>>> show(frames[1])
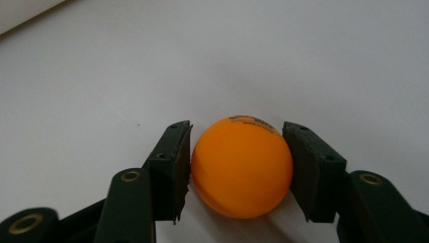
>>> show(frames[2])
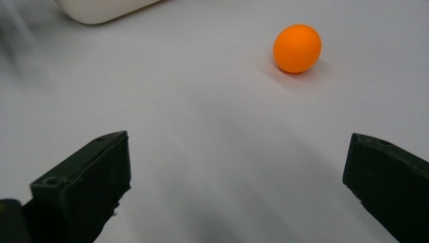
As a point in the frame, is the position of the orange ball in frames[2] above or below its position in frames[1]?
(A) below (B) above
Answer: B
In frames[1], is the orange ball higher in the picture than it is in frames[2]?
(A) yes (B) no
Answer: B
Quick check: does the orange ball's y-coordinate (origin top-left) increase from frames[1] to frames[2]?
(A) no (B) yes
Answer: A
